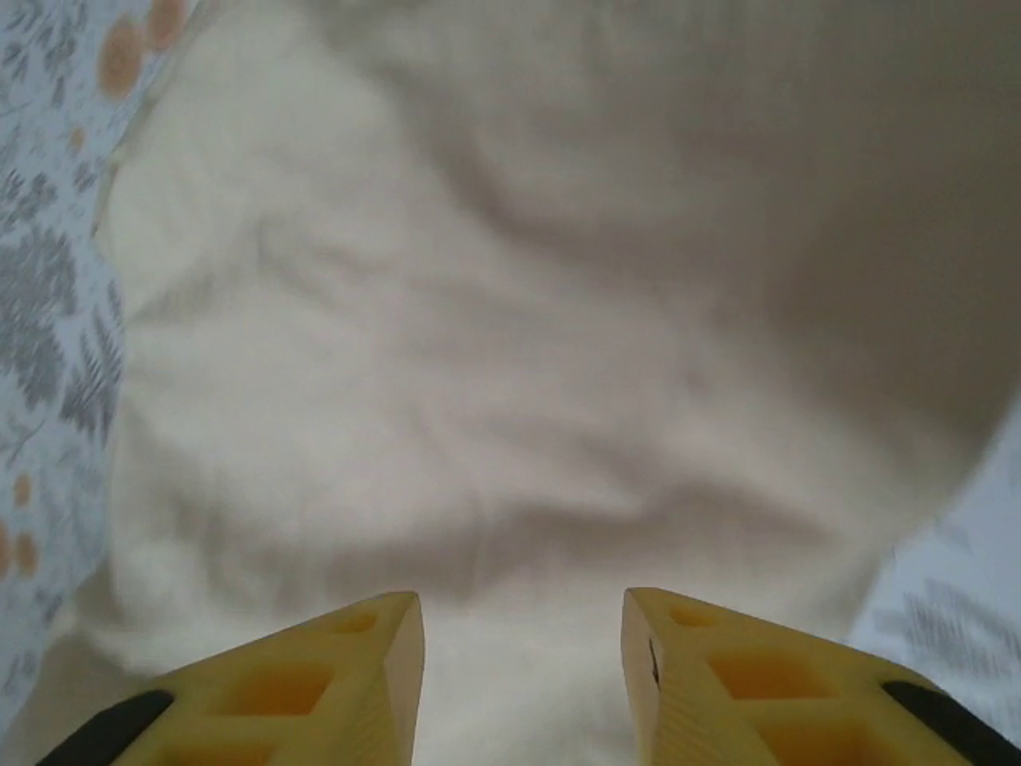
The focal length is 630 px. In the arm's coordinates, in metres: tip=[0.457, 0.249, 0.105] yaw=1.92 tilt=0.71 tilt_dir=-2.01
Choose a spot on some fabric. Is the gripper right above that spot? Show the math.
Fabric: pixel (61, 126)
Going straight down, the gripper lands at: (668, 533)
Offset right in the picture ≈ -0.331 m
Offset up in the picture ≈ 0.190 m
Picture right, in the arm's axes = (cos(yaw), sin(yaw)) = (cos(1.92), sin(1.92)) = (-0.342, 0.940)
Picture up, in the arm's axes = (-sin(yaw), cos(yaw)) = (-0.940, -0.342)
Move = offset right * picture right + offset up * picture up = -0.331 * (-0.342, 0.940) + 0.190 * (-0.940, -0.342) = (-0.065, -0.376) m
Goal = tip + move = (0.457, 0.249) + (-0.065, -0.376) = (0.392, -0.127) m
Length of the move = sqrt((-0.065)^2 + (-0.376)^2) = 0.382 m
Lined up (within 0.02 m)? 0.382 >= 0.02, so no
